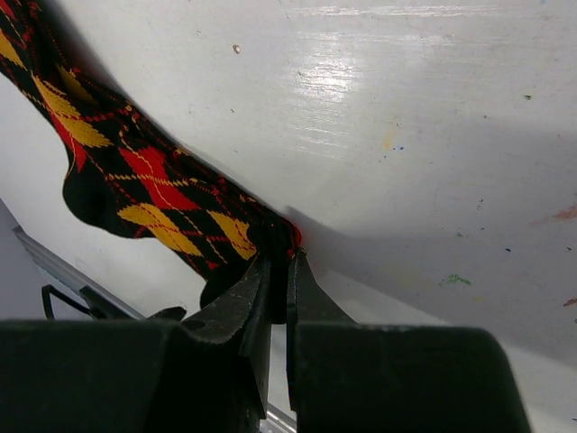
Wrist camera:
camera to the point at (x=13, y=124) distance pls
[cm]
27.9 cm or so.
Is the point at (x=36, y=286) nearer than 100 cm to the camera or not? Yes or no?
yes
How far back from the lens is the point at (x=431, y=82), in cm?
Depth: 8.5 cm.
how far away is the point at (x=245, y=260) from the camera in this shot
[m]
I'd estimate 0.170 m.
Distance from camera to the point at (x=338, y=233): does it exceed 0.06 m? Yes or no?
yes
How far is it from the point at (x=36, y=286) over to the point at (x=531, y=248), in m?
Best guess: 0.741 m.
